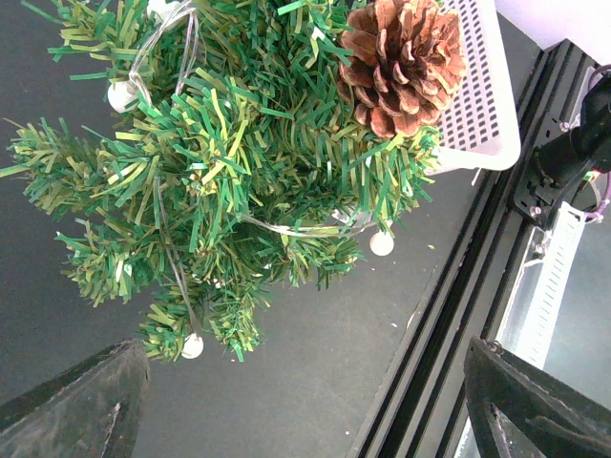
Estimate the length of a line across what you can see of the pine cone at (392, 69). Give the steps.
True span ~ 4.0 cm
Endpoints: (340, 69), (464, 69)
Apparent span = 464 - 340 = 124 px
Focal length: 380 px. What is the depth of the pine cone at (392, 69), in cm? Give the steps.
Distance from the camera = focal length * true span / apparent span = 380 * 4.0 / 124 = 12.3 cm
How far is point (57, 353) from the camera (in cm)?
29.8
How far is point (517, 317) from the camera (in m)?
0.445
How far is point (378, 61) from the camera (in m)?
0.118
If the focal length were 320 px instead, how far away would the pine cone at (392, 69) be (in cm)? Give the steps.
Distance from the camera = focal length * true span / apparent span = 320 * 4.0 / 124 = 10.3 cm
